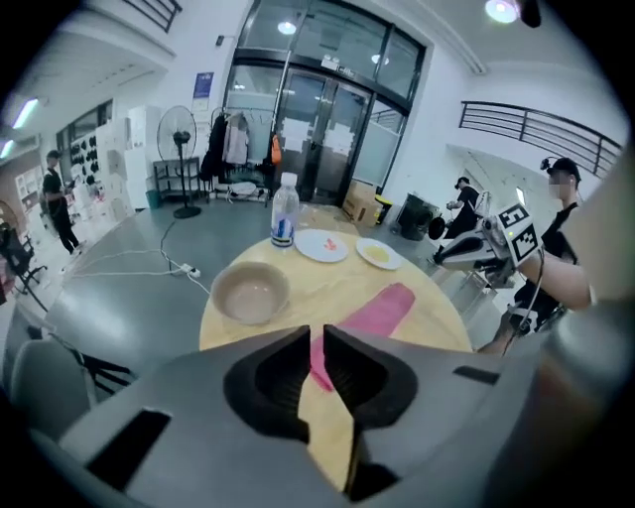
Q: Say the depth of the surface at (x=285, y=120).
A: Approximately 209.2 centimetres.
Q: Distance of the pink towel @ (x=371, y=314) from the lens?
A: Approximately 27.5 centimetres.
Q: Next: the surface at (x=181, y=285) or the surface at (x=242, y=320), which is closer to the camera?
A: The surface at (x=242, y=320).
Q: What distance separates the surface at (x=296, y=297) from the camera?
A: Approximately 27.5 centimetres.
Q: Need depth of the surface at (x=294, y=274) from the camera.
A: Approximately 32.2 centimetres.
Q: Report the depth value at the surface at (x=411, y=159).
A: Approximately 261.4 centimetres.
